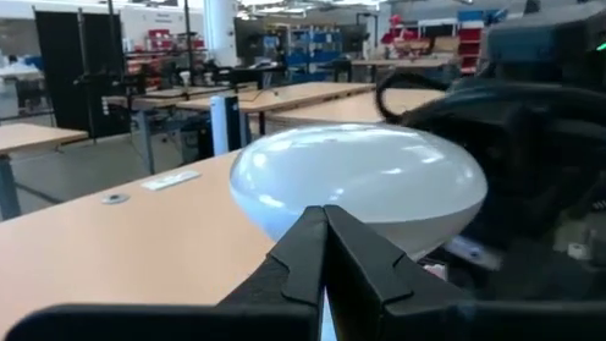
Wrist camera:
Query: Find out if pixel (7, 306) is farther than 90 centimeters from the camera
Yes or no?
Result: No.
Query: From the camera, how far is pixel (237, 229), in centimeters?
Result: Approx. 88.1 centimeters.
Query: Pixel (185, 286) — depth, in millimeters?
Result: Approx. 670 millimeters.
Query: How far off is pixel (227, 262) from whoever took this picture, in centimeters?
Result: Approx. 74.6 centimeters.
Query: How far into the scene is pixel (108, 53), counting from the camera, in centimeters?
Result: Approx. 344.9 centimeters.
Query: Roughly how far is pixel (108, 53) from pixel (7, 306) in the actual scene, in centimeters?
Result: Approx. 336.2 centimeters.
